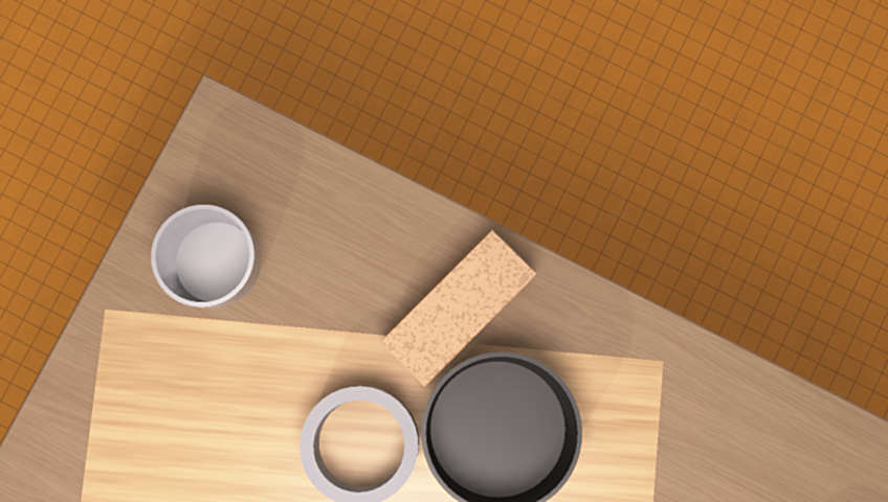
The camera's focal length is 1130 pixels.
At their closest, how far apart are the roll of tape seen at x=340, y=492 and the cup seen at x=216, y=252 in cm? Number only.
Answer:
11.2
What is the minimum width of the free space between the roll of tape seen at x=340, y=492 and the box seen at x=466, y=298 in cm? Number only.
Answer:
2.4
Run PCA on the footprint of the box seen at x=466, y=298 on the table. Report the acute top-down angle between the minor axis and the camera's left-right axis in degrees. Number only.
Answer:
42
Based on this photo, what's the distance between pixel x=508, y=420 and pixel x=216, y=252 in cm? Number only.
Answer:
29.7
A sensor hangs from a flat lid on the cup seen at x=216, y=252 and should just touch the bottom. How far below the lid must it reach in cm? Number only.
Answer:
5.9
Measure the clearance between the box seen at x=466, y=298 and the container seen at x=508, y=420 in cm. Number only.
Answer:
0.5
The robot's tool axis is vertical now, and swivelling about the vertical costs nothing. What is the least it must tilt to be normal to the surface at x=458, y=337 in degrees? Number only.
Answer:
0
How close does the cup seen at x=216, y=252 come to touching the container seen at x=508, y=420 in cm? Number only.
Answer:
17.9
